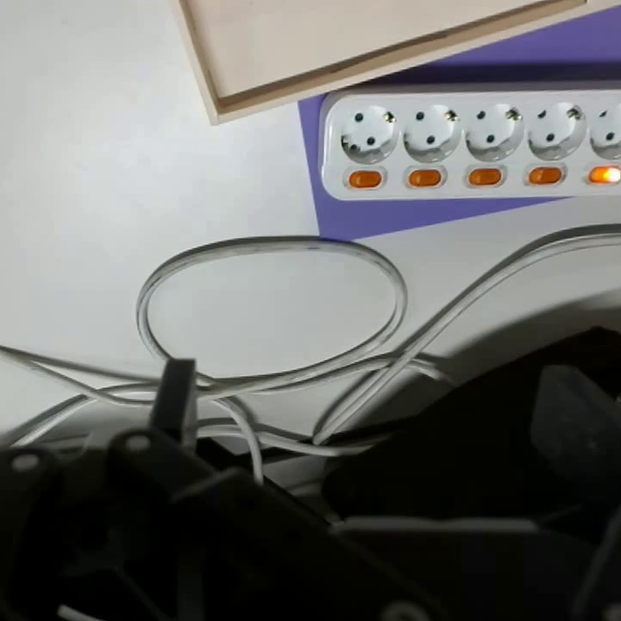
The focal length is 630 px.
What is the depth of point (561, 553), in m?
0.09
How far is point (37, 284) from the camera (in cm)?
51.8
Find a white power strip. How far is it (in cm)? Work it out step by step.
Location: (605, 139)
Edge pixels: (559, 84), (560, 196)
Span in the image = √((560 − 559)² + (196 − 84)²) = 112 px
True span ≈ 7.7 cm
Distance from the camera = focal length × true span / span in the image = 630 × 7.7 / 112 = 43.3 cm
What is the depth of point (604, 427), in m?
0.13
